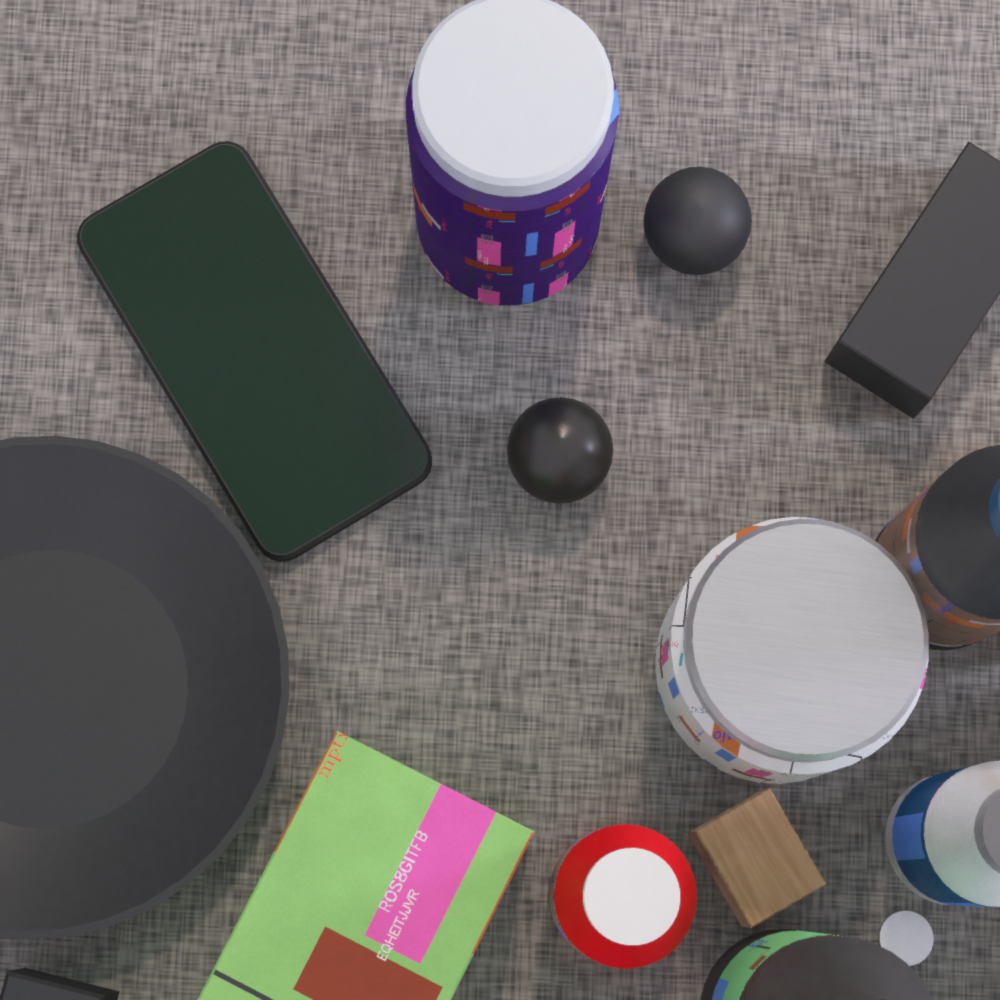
Need depth of the ball at x=697, y=220 from the camera. Report lengths in meters. Number only.
0.841
distance camera the block at x=929, y=291
Report lengths in meters. Number only.
0.841
How far would I have to move to get from the ball at x=697, y=220 to the block at x=929, y=291 in a straight line? Report lengths in meters. Number only.
0.087
The coin at x=907, y=936 closer than 1 m to the lens? (yes/no)
yes
